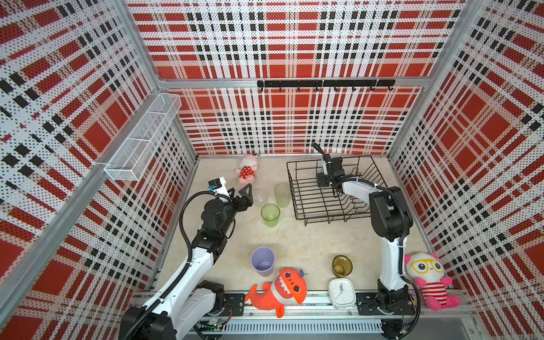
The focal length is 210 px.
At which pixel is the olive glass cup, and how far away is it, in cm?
(342, 266), 83.4 cm
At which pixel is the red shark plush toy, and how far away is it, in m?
(290, 285), 0.710 m
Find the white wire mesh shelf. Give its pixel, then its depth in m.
(130, 161), 0.703 m
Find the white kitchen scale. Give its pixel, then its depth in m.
(342, 291), 0.751 m
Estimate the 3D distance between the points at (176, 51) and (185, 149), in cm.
51.0
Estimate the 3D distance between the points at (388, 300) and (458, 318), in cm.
30.5
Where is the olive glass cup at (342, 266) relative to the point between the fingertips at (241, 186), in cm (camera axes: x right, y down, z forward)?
39.5, 32.6, 4.2
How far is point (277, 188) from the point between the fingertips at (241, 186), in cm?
20.9
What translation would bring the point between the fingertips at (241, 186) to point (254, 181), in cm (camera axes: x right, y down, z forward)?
0.4, -0.9, 29.2
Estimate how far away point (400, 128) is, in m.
1.122
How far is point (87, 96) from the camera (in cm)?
60.2
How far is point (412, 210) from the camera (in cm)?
106.0
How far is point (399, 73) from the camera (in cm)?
90.2
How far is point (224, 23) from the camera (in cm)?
75.5
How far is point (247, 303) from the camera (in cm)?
76.0
